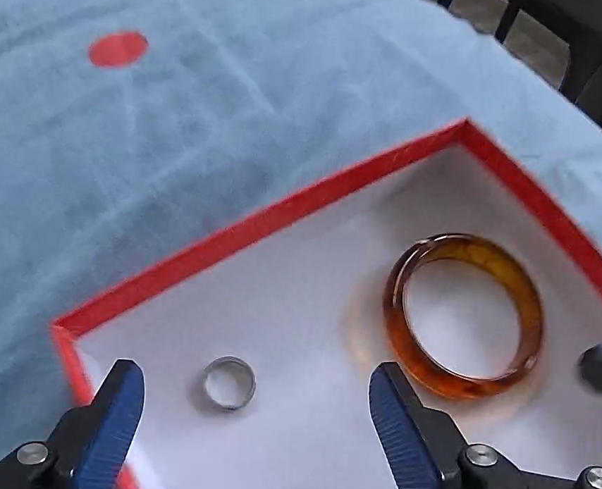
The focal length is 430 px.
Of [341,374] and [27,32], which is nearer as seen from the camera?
[341,374]

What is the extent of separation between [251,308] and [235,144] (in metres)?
0.092

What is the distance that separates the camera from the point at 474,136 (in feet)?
0.648

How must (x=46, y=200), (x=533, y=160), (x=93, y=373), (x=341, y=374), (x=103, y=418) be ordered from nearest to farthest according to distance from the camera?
(x=103, y=418)
(x=93, y=373)
(x=341, y=374)
(x=46, y=200)
(x=533, y=160)

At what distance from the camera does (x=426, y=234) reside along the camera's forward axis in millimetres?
202

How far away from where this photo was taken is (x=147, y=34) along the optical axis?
283 millimetres

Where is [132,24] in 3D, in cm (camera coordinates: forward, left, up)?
(29.0, 12.8, 17.5)

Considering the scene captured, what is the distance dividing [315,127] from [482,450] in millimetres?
191

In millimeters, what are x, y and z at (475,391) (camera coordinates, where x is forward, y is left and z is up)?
(158, -71, -58)

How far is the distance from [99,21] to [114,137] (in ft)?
0.506

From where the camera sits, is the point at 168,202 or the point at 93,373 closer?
the point at 93,373

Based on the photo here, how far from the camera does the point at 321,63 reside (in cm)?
27.1

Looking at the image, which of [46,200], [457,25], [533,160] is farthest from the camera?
[457,25]

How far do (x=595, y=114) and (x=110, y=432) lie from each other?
1.415m

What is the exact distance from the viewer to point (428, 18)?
1.150 feet

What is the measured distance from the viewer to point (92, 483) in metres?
0.070

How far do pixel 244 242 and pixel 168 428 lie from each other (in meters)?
0.078

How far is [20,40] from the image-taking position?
274 millimetres

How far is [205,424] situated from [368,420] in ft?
0.207

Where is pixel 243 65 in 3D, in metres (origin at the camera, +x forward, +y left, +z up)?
(0.263, 0.035, 0.117)

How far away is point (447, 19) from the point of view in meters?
0.364

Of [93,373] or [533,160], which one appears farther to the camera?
[533,160]

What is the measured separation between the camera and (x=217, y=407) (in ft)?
0.509
